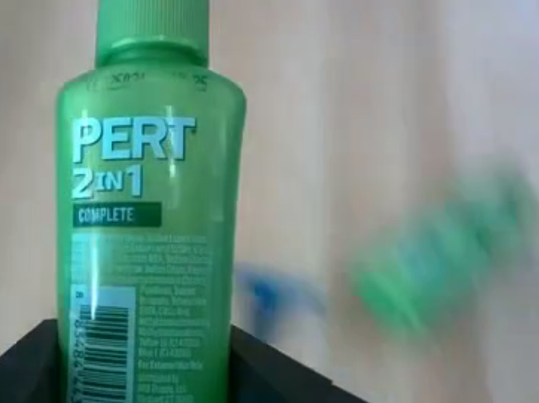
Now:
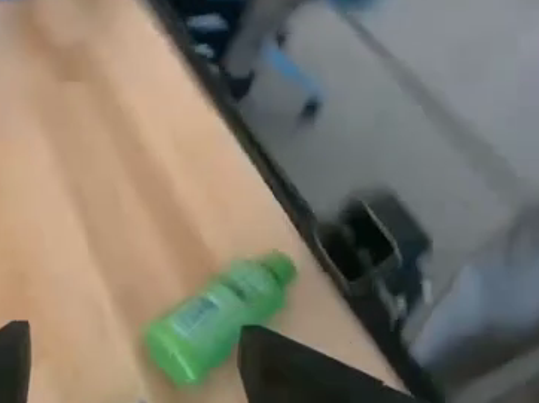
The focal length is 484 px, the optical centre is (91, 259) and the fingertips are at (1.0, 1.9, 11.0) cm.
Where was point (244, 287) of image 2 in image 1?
[484, 224]
